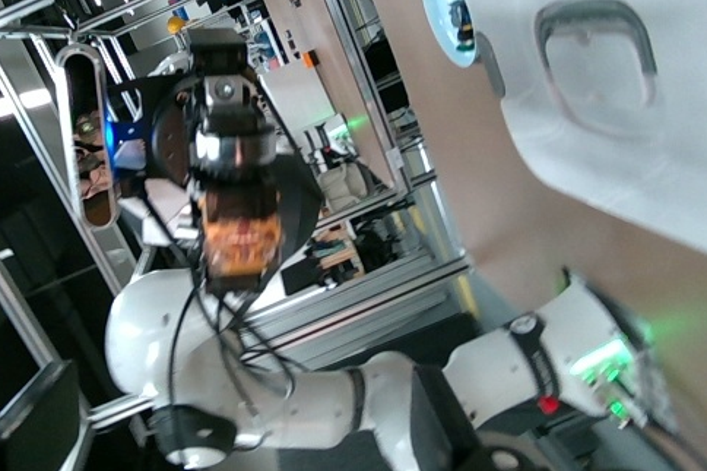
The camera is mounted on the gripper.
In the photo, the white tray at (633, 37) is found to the right of the gripper.
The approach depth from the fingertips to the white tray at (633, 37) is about 6.8 in.
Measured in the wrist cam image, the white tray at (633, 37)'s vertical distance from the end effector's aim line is 4.6 in up.
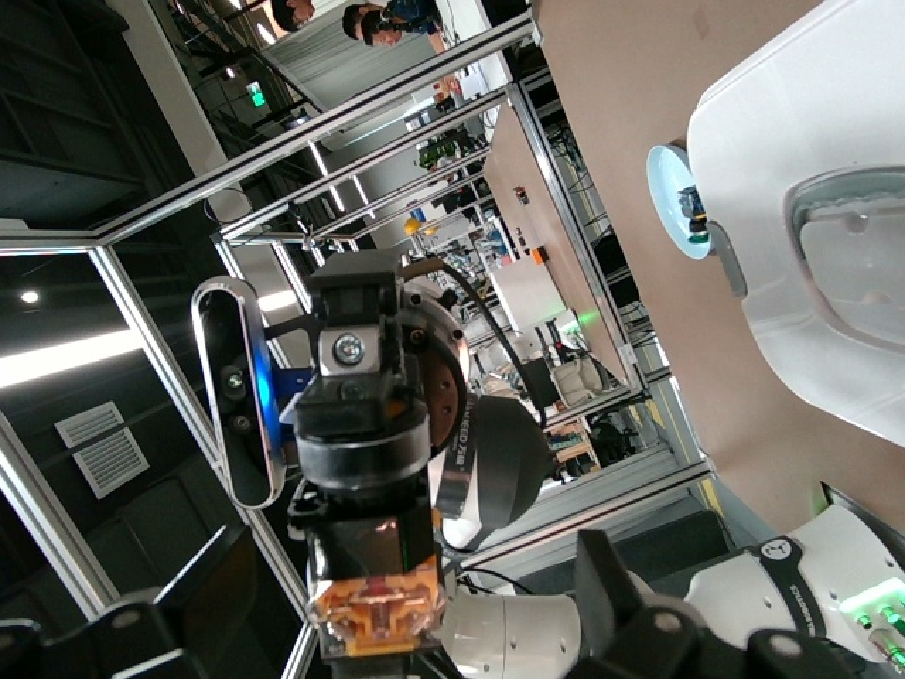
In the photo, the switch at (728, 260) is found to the right of the gripper.
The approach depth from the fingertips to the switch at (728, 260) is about 10.1 in.
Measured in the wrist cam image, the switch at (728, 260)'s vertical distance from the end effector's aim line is 3.6 in up.
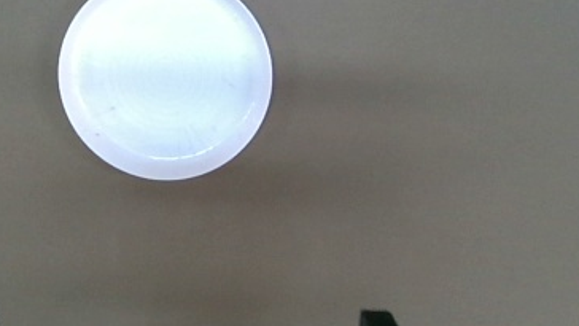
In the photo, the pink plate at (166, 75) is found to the left of the gripper.
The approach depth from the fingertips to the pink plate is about 15.3 in.
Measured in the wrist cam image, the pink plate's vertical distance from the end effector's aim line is 1.5 in up.
